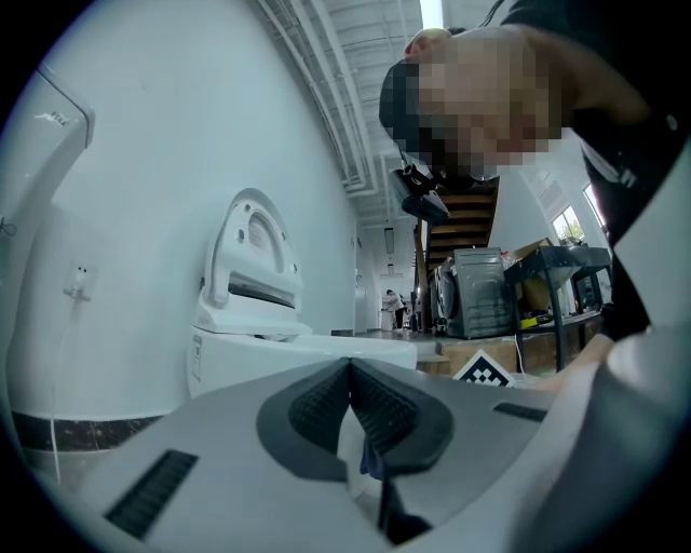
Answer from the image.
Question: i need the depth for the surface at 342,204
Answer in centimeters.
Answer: 221.8 cm

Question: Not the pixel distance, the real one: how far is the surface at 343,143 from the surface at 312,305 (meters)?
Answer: 2.127 m

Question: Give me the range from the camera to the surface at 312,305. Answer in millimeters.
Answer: 1263 mm

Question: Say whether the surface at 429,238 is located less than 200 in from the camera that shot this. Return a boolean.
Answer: True

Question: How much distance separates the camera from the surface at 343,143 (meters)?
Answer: 1.815 m

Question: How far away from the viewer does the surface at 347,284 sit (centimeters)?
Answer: 221.6 cm

